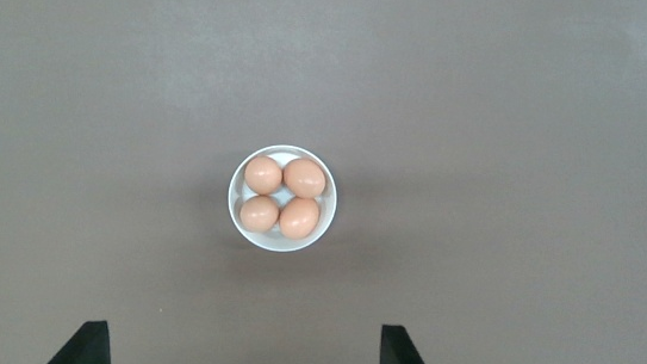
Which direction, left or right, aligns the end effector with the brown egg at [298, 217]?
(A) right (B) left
(A)
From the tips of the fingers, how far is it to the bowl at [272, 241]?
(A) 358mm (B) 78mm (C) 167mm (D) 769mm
(A)
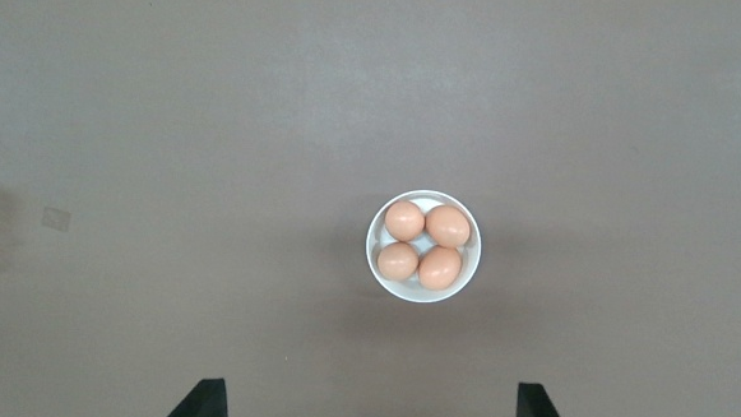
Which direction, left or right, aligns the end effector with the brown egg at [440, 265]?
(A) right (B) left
(A)
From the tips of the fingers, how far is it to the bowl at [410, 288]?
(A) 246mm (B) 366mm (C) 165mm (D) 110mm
(B)
